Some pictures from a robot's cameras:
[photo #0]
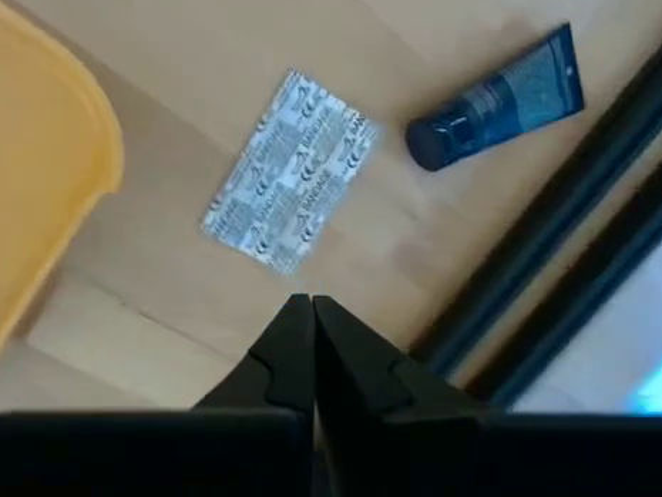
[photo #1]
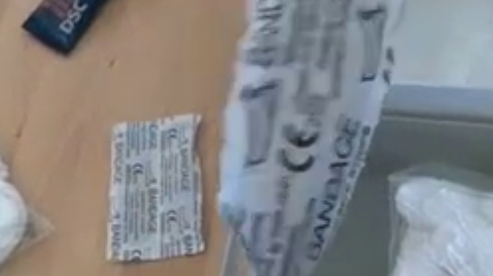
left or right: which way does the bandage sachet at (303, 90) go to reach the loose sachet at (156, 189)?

left

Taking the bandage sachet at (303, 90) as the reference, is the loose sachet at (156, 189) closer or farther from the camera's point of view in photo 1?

farther

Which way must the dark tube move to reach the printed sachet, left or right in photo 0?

left

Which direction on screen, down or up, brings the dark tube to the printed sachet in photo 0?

down

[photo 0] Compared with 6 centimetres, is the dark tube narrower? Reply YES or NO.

YES.

